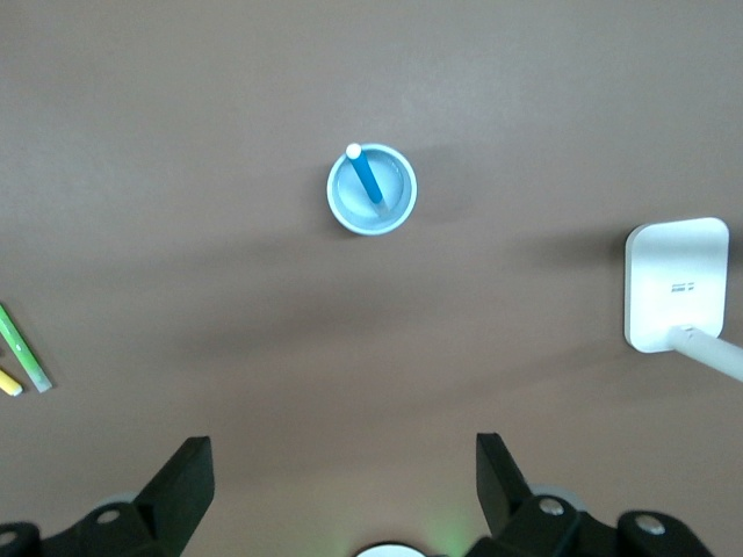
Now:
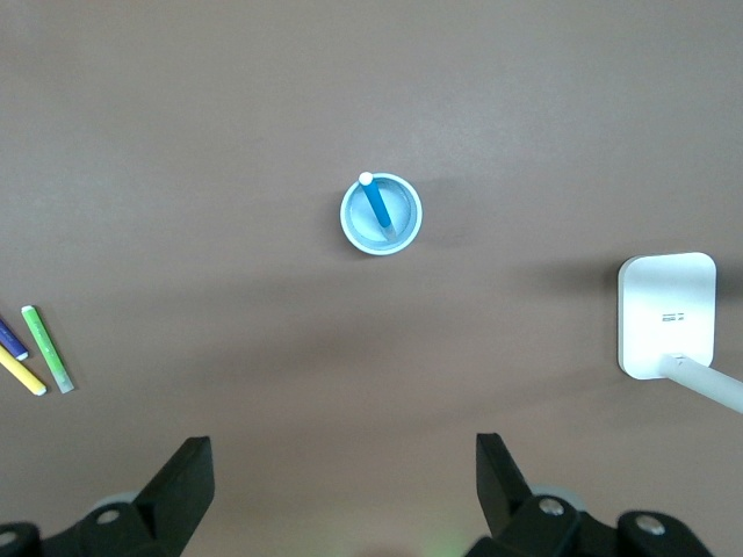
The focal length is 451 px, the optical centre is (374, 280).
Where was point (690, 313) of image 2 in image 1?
[700, 282]
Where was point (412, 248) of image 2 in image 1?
[406, 225]
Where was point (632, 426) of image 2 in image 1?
[637, 399]
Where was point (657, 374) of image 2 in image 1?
[665, 346]
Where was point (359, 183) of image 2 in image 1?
[346, 157]
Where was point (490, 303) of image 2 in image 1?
[490, 279]
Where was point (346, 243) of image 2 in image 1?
[335, 222]
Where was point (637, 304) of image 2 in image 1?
[646, 275]
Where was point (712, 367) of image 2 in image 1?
[721, 337]
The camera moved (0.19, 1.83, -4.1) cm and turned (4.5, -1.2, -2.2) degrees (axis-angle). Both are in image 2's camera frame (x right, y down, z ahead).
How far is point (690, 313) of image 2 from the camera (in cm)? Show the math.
Match in image 1: (700, 282)
Lens distortion: small
Corrected for the turn = (700, 282) rotated by (-4.5, 1.2, 2.2) degrees = (715, 331)
Parallax in x = 715 - 690 = 25 px
Pixels from centre = 715 - 374 = 341 px
Depth = (focal length * move right - pixels from centre * move ahead) / parallax = (451 * 0.19 - 341 * (-4.1)) / 25 = (85.69 - (-1398.1)) / 25 = 1483.79 / 25 = 59.4 cm
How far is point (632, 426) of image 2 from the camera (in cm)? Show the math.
Match in image 1: (637, 399)
Lens distortion: small
Corrected for the turn = (637, 399) rotated by (-4.5, 1.2, 2.2) degrees = (651, 450)
Parallax in y = 450 - 426 = 24 px
Pixels from centre = 450 - 280 = 170 px
Depth = (focal length * move down - pixels from centre * move ahead) / parallax = (451 * 1.83 - 170 * (-4.1)) / 24 = (825.33 - (-697)) / 24 = 1522.33 / 24 = 63.4 cm
